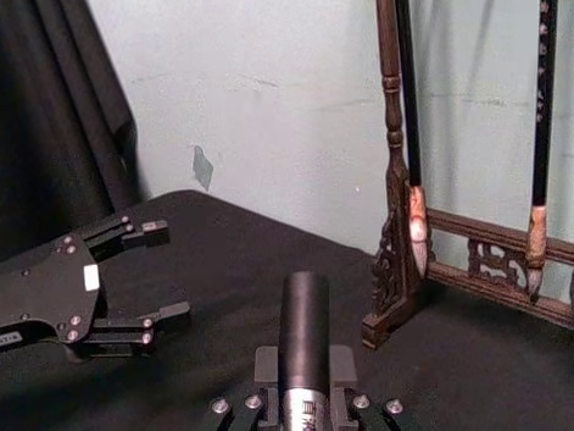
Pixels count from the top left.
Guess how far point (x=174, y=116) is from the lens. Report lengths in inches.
29.7 in, roughly.
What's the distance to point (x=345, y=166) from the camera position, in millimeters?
About 504 mm.
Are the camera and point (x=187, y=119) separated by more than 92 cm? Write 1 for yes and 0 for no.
0
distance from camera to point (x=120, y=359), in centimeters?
I'd say 43.6 cm.
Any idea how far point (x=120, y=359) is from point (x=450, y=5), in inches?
15.8 in
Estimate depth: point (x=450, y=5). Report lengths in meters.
Point (x=450, y=5) sits about 0.343 m away.
